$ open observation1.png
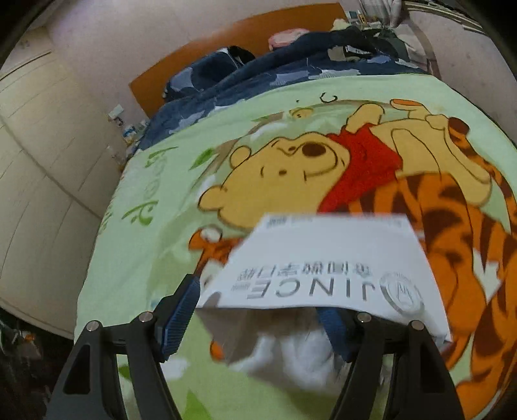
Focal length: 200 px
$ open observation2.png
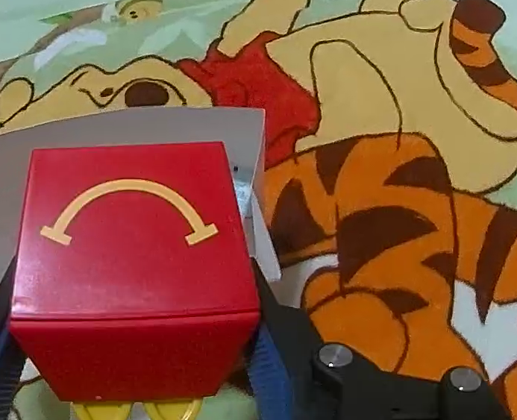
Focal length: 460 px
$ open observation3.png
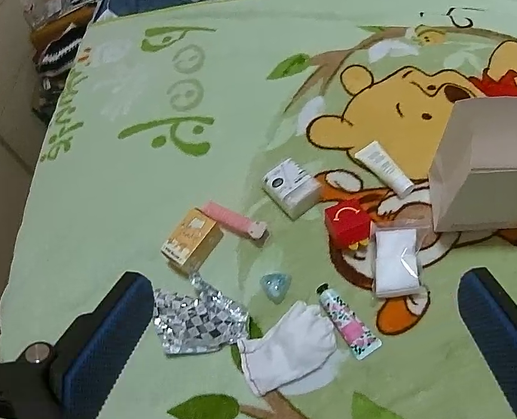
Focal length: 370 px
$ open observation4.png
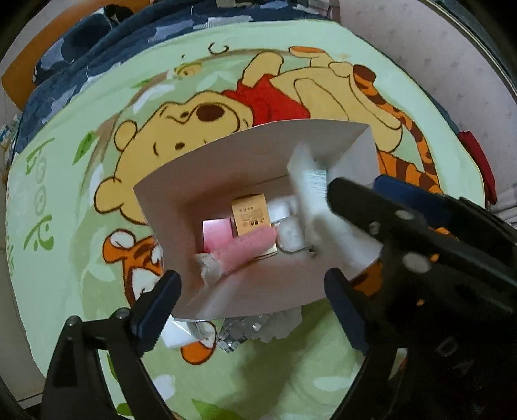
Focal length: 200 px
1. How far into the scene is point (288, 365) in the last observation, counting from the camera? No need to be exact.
Estimated at 24 centimeters.
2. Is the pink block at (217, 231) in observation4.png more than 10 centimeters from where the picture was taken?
Yes.
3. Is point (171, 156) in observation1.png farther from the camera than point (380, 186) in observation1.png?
Yes.
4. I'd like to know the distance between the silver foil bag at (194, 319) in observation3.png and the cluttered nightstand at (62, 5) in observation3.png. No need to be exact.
About 160 centimeters.
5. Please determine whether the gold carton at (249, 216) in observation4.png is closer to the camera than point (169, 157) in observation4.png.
Yes.
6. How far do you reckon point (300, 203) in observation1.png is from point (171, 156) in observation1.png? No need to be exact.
Roughly 59 centimeters in a straight line.
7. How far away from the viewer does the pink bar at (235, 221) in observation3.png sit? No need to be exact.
Close to 53 centimeters.
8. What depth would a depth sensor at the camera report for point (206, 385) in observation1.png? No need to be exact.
Looks like 23 centimeters.
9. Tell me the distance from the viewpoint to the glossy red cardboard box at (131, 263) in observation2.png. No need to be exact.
9 centimeters or so.
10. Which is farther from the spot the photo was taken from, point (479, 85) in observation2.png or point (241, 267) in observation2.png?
Farther: point (479, 85) in observation2.png
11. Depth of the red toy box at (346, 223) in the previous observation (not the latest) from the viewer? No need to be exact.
The red toy box at (346, 223) in the previous observation (not the latest) sits about 48 centimeters away.
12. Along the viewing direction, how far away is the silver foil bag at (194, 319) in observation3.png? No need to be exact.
The camera is 45 centimeters from the silver foil bag at (194, 319) in observation3.png.
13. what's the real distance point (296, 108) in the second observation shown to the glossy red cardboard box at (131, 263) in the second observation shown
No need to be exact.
roughly 43 centimeters
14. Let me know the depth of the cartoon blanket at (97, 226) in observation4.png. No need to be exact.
I'd say 30 centimeters.
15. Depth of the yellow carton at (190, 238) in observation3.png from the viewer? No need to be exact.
50 centimeters, roughly.
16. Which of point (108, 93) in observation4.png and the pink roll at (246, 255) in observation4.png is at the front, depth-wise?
The pink roll at (246, 255) in observation4.png is closer.
